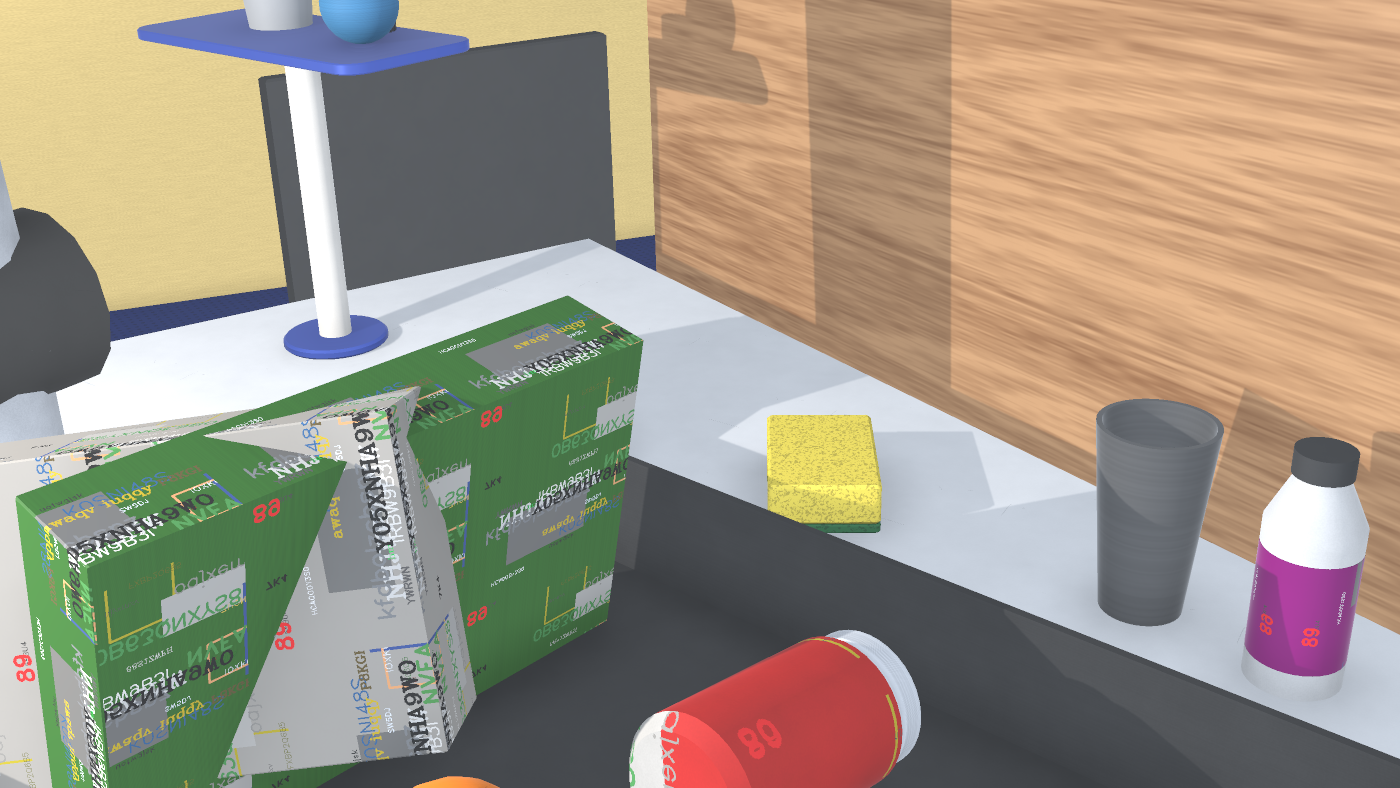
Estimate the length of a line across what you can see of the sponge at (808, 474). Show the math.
Actual size ≈ 6.9 cm
Edge pixels: (767, 474), (879, 474)
Size in the image = 879 - 767 = 112 px
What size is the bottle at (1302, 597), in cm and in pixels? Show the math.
Actual size ≈ 13.5 cm
Edge pixels: (1286, 698), (1330, 438)
Size in the image = √((1330 - 1286)² + (698 - 438)²) = 264 px
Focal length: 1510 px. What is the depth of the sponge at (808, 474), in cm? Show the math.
Depth = focal length × actual size / size in the image = 1510 × 6.9 / 112 = 93.0 cm
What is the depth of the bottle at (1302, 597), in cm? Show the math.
Depth = focal length × actual size / size in the image = 1510 × 13.5 / 264 = 77.2 cm
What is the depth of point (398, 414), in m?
0.645
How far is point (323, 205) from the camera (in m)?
1.196
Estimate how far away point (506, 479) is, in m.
0.718
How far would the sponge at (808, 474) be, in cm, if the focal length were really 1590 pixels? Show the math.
Depth = focal length × actual size / size in the image = 1590 × 6.9 / 112 = 98.0 cm
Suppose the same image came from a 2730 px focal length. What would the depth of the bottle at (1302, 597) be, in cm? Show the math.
Depth = focal length × actual size / size in the image = 2730 × 13.5 / 264 = 139.6 cm
